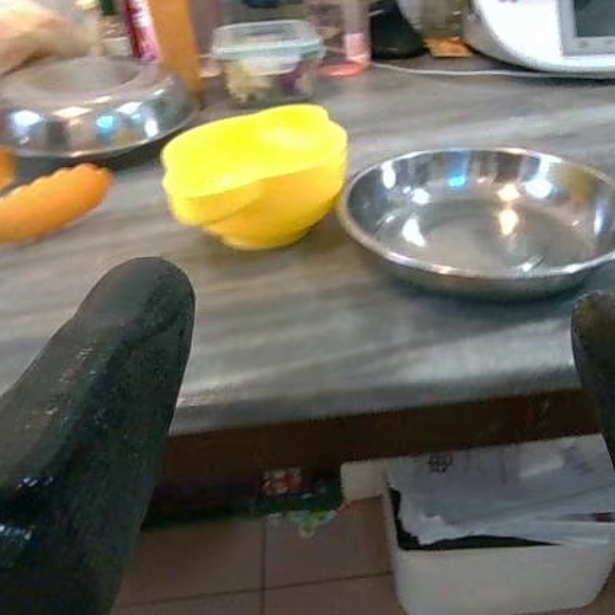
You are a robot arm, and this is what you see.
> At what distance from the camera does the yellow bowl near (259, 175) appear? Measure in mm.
Looks like 301 millimeters.
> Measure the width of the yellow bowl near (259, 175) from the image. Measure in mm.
Probably around 103 millimeters.
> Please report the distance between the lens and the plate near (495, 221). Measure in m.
Around 0.353 meters.
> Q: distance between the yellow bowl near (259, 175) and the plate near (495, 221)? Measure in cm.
approx 14.5 centimeters
